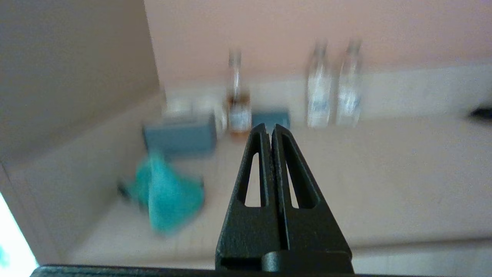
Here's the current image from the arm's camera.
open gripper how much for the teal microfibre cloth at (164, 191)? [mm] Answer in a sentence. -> A gripper closing on the teal microfibre cloth at (164, 191) needs an opening of about 83 mm.
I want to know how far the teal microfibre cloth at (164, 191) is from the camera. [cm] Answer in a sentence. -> The distance between the lens and the teal microfibre cloth at (164, 191) is 40.6 cm.
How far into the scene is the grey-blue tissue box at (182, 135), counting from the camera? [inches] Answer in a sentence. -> Looking through the camera, the grey-blue tissue box at (182, 135) is about 23.5 in away.
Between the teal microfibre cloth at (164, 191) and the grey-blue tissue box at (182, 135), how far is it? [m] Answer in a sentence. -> Going straight from the grey-blue tissue box at (182, 135) to the teal microfibre cloth at (164, 191) covers 0.213 m.
